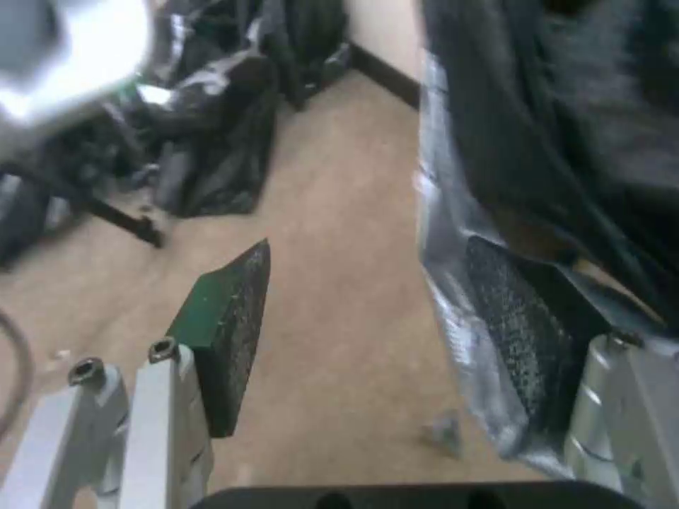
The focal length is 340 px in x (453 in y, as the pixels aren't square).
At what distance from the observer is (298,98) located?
82.8 centimetres

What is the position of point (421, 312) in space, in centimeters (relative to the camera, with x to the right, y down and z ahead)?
(13.2, 7.1, 56.4)

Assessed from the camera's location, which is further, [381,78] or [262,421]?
[381,78]

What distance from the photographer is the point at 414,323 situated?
555 mm

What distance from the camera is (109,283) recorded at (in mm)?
712

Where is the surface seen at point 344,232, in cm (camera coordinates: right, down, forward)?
(0.6, -3.2, 65.1)

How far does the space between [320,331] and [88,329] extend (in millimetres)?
479

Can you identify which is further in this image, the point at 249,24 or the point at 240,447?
the point at 249,24

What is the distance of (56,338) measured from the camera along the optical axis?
678mm

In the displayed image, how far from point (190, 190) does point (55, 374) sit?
1.199ft

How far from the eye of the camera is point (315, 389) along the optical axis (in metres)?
0.53

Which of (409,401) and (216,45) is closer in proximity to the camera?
(409,401)

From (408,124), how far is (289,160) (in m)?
0.27

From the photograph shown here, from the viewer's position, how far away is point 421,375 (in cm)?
51.4

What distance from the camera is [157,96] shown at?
2.276ft

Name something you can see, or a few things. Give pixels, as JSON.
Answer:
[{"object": "trash bag", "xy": [551, 141]}]

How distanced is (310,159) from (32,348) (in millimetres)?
633

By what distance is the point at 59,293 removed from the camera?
2.385 feet
